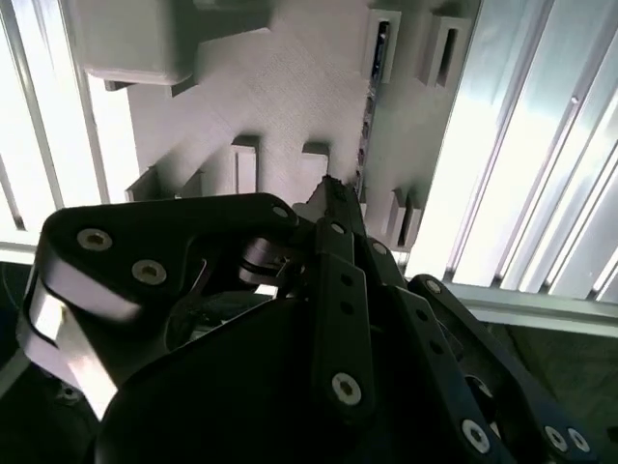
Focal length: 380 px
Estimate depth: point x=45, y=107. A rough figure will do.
26 cm
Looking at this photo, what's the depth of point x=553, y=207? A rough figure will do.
27 cm
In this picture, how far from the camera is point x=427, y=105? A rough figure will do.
24 cm
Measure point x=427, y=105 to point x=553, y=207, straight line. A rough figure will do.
12 cm
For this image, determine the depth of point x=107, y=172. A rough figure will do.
28 cm
